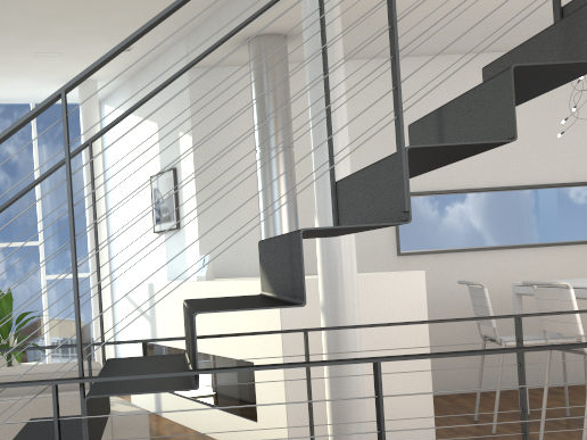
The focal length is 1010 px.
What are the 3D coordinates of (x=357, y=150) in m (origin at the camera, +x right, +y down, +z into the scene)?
(0.41, -0.45, 6.59)

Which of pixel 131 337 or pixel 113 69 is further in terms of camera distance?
pixel 113 69

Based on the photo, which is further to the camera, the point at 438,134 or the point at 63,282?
the point at 63,282

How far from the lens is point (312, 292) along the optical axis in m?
4.55

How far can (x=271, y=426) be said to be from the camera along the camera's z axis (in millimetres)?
4631

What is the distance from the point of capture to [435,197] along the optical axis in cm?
674

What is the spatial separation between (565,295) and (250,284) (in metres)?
1.42

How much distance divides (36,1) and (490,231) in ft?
10.7

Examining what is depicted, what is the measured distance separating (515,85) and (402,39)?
3612 millimetres

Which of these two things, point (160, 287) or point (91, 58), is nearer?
point (160, 287)

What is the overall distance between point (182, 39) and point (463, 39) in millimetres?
1764

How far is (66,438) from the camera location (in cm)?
260

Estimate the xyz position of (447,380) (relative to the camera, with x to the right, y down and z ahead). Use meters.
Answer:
(0.99, 1.04, 6.60)

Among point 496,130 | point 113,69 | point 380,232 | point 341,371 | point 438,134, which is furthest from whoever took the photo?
point 113,69

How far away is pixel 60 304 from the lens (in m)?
8.48

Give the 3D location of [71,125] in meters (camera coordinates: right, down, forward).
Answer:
(-1.92, -0.82, 8.62)

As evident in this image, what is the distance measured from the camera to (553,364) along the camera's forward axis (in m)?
6.70

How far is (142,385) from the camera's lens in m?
2.26

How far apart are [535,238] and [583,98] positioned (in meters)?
0.96

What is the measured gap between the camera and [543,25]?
6042 mm

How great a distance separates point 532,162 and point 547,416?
1.89m

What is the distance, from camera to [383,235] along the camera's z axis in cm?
659

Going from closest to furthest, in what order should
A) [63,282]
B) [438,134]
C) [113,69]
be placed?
[438,134]
[113,69]
[63,282]
